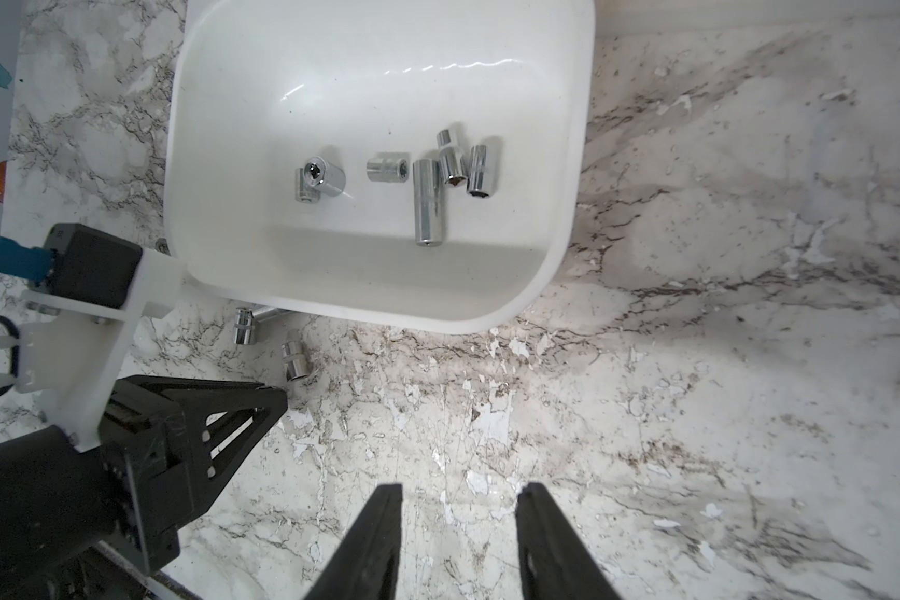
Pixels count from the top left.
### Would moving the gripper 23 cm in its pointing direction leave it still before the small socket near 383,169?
no

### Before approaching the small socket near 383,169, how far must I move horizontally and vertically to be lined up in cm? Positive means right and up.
-4.4, 6.2

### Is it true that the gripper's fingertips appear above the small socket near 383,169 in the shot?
no

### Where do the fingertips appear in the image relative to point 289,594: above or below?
above

